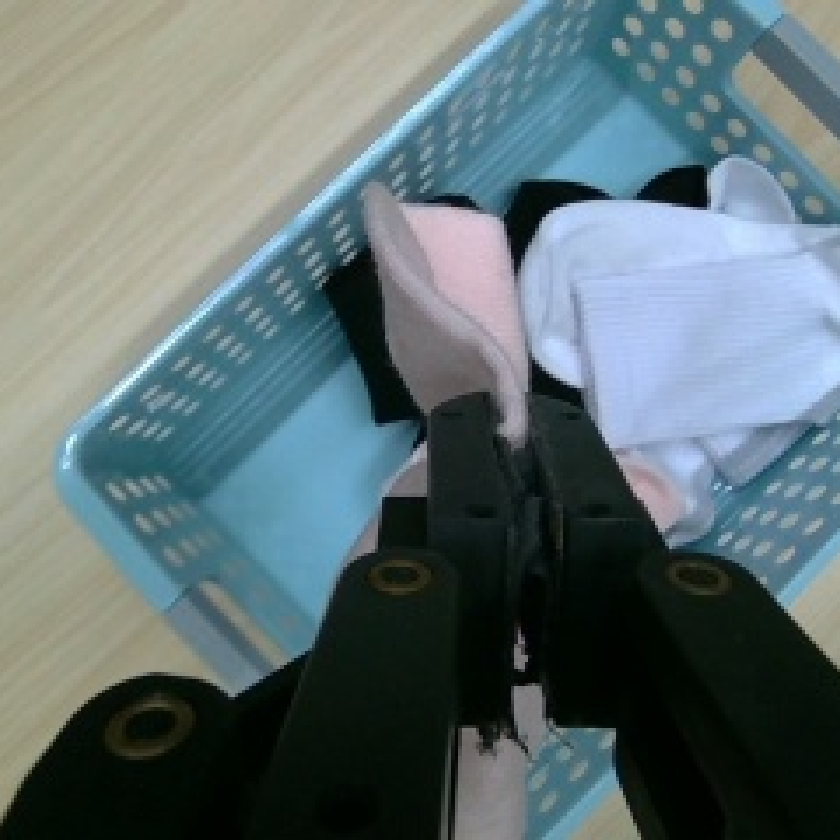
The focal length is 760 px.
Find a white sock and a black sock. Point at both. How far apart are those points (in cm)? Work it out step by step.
White sock: at (726, 306), depth ~ 30.6 cm
Black sock: at (355, 316), depth ~ 30.1 cm
Offset in the image plane ~ 14.9 cm
Depth offset = 30.6 - 30.1 = 0.5 cm
Distance = sqrt(offset in the image plane**2 + depth offset**2) = sqrt(14.9**2 + 0.5**2) = 14.9 cm
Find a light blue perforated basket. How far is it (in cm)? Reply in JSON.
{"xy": [183, 376], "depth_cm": 27.8}
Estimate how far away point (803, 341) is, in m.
0.307
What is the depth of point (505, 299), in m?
0.164
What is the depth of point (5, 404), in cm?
33.1
